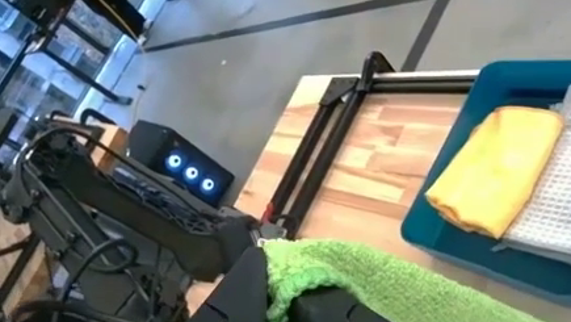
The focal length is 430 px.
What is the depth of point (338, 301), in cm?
7.6
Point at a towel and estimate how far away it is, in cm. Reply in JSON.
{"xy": [479, 193], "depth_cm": 48.2}
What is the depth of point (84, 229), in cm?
38.9
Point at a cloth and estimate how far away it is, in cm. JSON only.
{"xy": [561, 228], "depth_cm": 42.2}
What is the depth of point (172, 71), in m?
3.823
